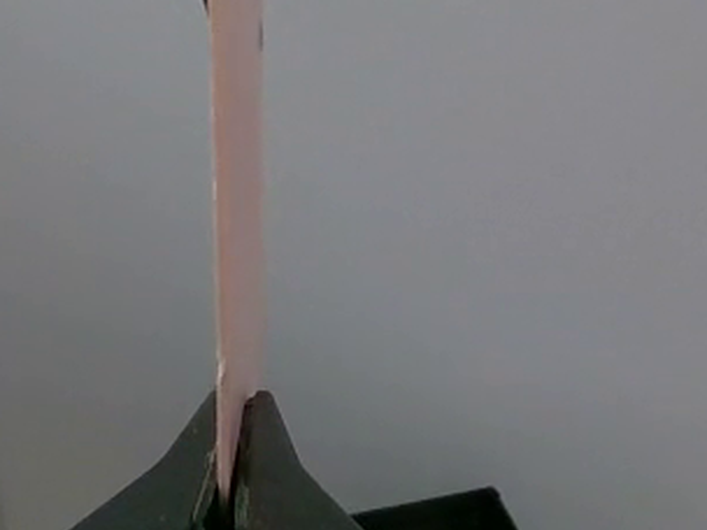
**Question:** Identify the one closer to the camera: the point at 550,303 or the point at 82,387.
**Answer:** the point at 550,303

**Question:** Is the point at 224,470 further away from the camera than the point at 377,182? Yes or no?
**Answer:** no

**Question:** Distance of the point at 73,468 from the lens?
**Answer:** 61.8 centimeters

**Question:** Tell me the distance from the viewpoint to the point at 56,503.
**Answer:** 64.2 centimeters

